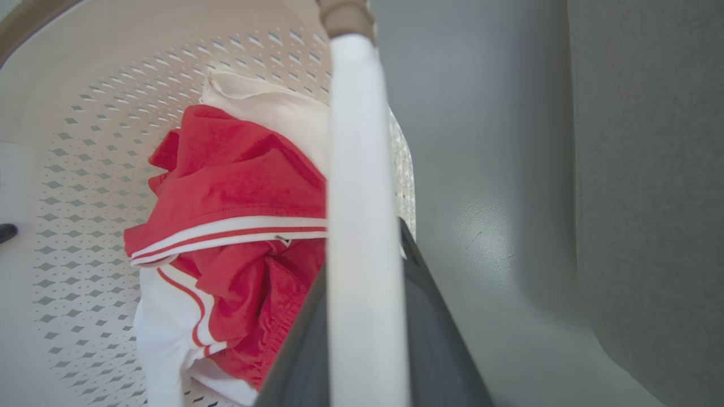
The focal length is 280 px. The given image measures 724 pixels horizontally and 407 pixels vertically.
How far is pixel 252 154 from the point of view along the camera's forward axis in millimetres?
182

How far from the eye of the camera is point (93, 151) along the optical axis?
0.214 m

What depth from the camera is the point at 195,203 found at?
160mm

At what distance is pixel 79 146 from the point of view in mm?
206

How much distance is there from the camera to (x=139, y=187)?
0.790ft

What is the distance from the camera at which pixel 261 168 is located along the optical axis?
0.171m

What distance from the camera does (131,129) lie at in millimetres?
226

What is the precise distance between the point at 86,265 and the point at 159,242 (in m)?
0.120

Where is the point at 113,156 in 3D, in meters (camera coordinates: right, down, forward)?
(-0.211, -0.039, 0.226)

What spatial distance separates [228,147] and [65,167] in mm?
141

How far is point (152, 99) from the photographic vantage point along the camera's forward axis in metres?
0.216

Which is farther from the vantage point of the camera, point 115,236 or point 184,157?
point 115,236

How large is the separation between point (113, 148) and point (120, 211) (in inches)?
2.14

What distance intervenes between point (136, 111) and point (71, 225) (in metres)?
0.105

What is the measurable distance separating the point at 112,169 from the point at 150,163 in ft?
0.096

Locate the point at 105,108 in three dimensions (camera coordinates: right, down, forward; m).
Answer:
(-0.198, -0.072, 0.204)

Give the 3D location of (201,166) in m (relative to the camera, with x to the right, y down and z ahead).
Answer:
(-0.106, -0.024, 0.180)

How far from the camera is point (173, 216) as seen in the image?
6.44 inches

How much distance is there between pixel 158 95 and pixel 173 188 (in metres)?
0.099
